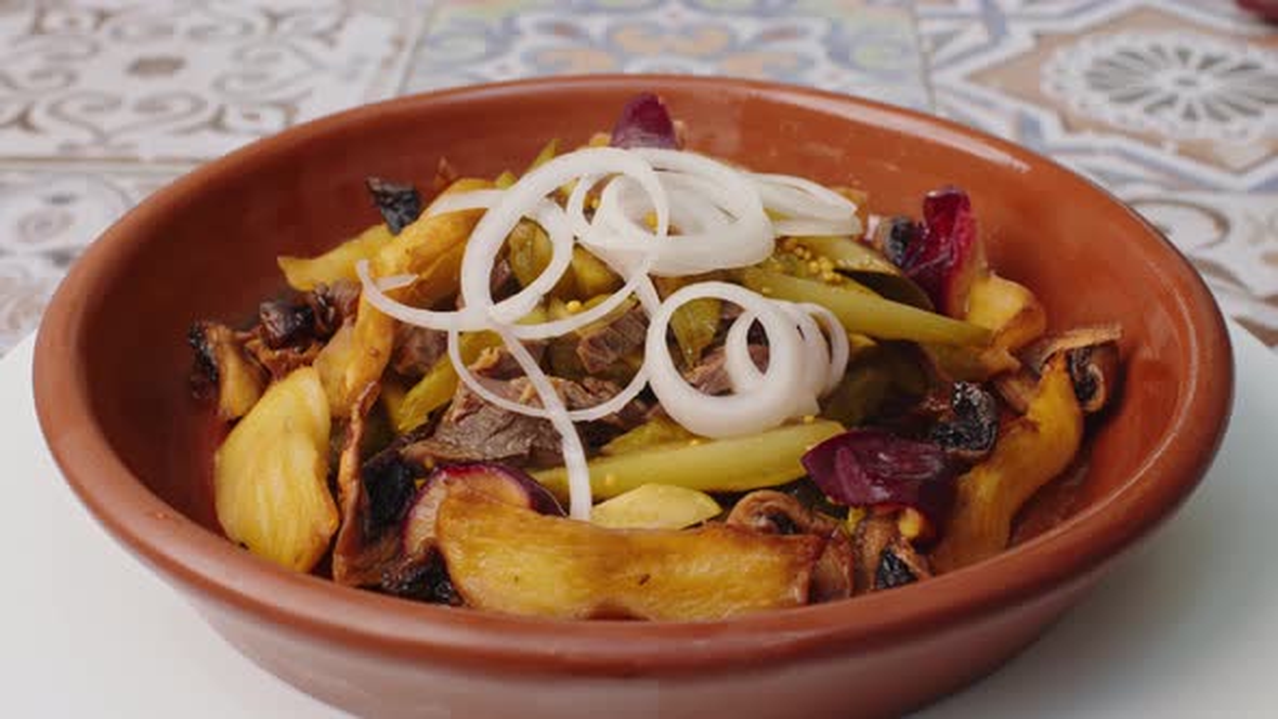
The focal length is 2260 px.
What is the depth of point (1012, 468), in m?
0.436
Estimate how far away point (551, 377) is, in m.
0.448
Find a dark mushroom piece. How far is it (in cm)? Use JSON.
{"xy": [802, 523], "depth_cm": 41.9}
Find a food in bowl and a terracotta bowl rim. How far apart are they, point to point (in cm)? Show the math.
Food in bowl: pixel (646, 388), depth ≈ 45.2 cm
Terracotta bowl rim: pixel (616, 639), depth ≈ 36.1 cm
Offset across the image ≈ 3.9 cm
Depth offset = 45.2 − 36.1 = 9.1 cm
Total distance = √(offset across the image² + depth offset²) = √(3.9² + 9.1²) = 9.9 cm
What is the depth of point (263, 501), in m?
0.437
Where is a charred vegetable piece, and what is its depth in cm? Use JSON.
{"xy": [607, 583], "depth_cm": 39.2}
